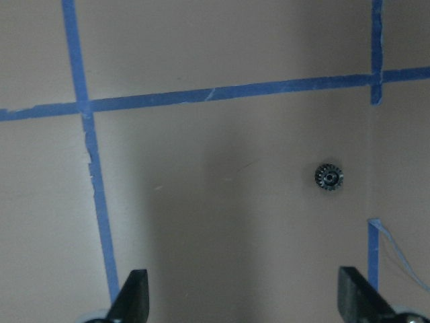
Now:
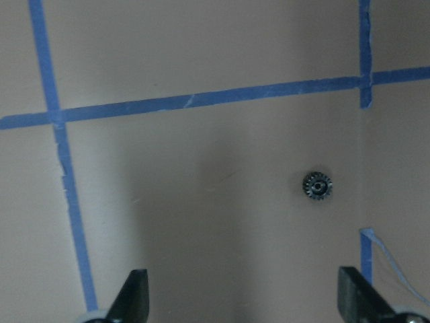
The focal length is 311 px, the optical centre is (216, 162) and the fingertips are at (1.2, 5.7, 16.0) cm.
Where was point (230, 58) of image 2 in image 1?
[249, 54]
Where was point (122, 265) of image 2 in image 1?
[143, 249]
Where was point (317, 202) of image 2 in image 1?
[328, 192]
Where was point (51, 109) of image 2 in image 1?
[80, 99]
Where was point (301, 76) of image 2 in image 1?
[315, 73]
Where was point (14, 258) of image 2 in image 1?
[43, 240]
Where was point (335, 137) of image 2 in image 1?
[346, 131]
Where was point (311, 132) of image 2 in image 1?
[324, 126]
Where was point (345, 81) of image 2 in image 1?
[356, 78]
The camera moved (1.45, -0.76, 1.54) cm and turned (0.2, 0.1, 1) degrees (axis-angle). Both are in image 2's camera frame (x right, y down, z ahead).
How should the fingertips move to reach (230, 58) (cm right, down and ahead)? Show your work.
Same point in image 1: (249, 54)
Lens distortion: small
Corrected for the turn = (249, 54) rotated by (-0.2, -0.1, -1) degrees = (247, 55)
Shift in x = 247 - 230 = 17 px
Pixels from centre = 247 - 216 = 31 px
Depth = (focal length * move right - pixels from centre * move ahead) / shift = (311 * 1.45 - 31 * 1.54) / 17 = (450.95 - 47.74) / 17 = 403.21 / 17 = 23.7 cm
Right of the camera = (x - centre x) * depth / focal length = (230 - 216) * 23.7 / 311 = 1.1 cm
Down from the camera = (y - centre y) * depth / focal length = (58 - 162) * 23.7 / 311 = -7.9 cm
Offset = (right, down, depth) - fingertips = (1.1, -7.9, 23.7) - (1.2, 5.7, 16.0) = (-0.1, -13.6, 7.7) cm
Between the fingers? no
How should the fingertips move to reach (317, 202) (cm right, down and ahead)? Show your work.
Same point in image 1: (328, 192)
Lens distortion: small
Corrected for the turn = (328, 192) rotated by (-0.2, -0.1, -1) degrees = (328, 191)
Shift in x = 328 - 317 = 11 px
Pixels from centre = 328 - 216 = 112 px
Depth = (focal length * move right - pixels from centre * move ahead) / shift = (311 * 1.45 - 112 * 1.54) / 11 = (450.95 - 172.48) / 11 = 278.47 / 11 = 25.3 cm
Right of the camera = (x - centre x) * depth / focal length = (317 - 216) * 25.3 / 311 = 8.2 cm
Down from the camera = (y - centre y) * depth / focal length = (202 - 162) * 25.3 / 311 = 3.3 cm
Offset = (right, down, depth) - fingertips = (8.2, 3.3, 25.3) - (1.2, 5.7, 16.0) = (7.0, -2.4, 9.3) cm
Between the fingers? no
